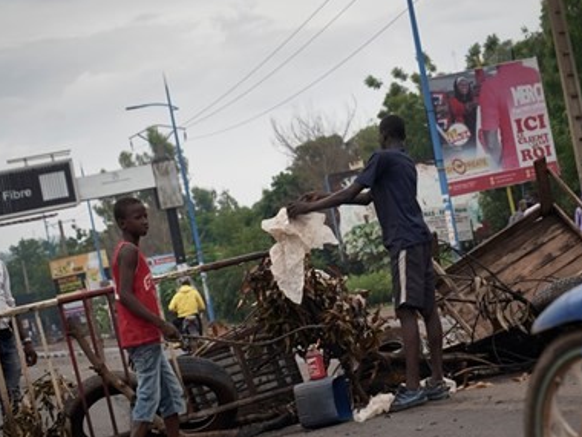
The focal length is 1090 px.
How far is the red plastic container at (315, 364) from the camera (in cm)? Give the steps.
Endpoints: (311, 345), (319, 379)
Real size ~ 29.5 cm
Size in pixels = sqrt((319 - 311)**2 + (379 - 345)**2) = 35 px
Depth = focal length * real size / size in pixels = 1090 * 29.5 / 35 = 918.7 cm
